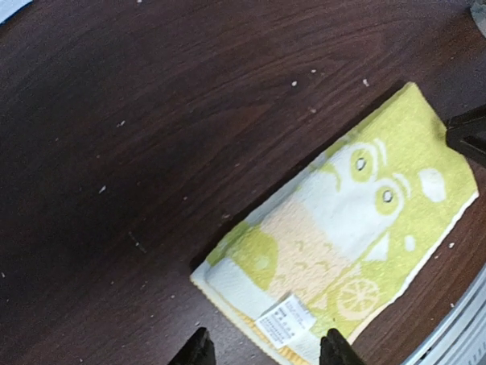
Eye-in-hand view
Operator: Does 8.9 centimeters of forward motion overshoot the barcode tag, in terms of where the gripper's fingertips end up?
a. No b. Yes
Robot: b
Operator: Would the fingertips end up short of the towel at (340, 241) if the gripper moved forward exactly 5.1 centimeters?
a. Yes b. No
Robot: a
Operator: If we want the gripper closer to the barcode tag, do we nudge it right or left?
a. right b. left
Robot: a
